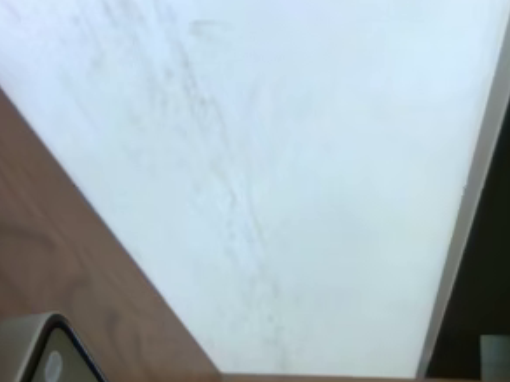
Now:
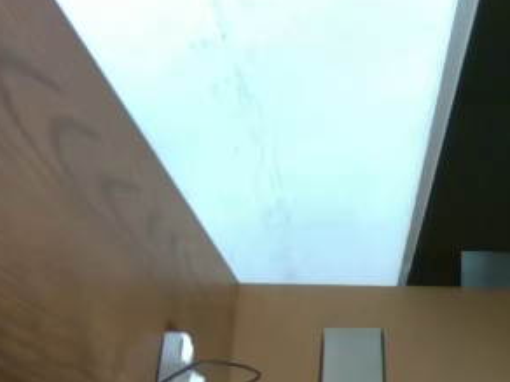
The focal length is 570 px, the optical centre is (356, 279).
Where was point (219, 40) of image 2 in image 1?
[146, 0]
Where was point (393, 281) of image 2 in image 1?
[412, 372]
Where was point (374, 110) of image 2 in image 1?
[391, 126]
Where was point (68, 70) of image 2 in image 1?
out of view
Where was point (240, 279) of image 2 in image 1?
[221, 369]
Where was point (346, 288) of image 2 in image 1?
[352, 380]
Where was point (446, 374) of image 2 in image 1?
out of view
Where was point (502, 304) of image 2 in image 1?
out of view
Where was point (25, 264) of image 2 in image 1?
out of view
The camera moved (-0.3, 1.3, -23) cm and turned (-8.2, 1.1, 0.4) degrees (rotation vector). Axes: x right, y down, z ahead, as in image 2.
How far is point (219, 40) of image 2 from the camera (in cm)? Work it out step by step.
Match in image 1: (146, 0)
Lens distortion: small
Without the rotation = (146, 0) rotated by (8.2, -1.1, -0.4) degrees = (112, -111)
Shift in y = -111 - 40 = -151 px
Pixels from centre = -111 - 279 = -390 px
Depth = (focal length * move down - pixels from centre * move ahead) / shift = (570 * 1.3 - (-390) * (-23)) / (-151) = (741 - 8970) / (-151) = -8229 / (-151) = 54.5 cm
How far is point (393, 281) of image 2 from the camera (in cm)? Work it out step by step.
Match in image 1: (412, 372)
Lens distortion: small
Without the rotation = (412, 372) rotated by (8.2, -1.1, -0.4) degrees = (401, 289)
Shift in x = 401 - 393 = 8 px, too small to triangulate
Estimated depth: about 124.5 cm
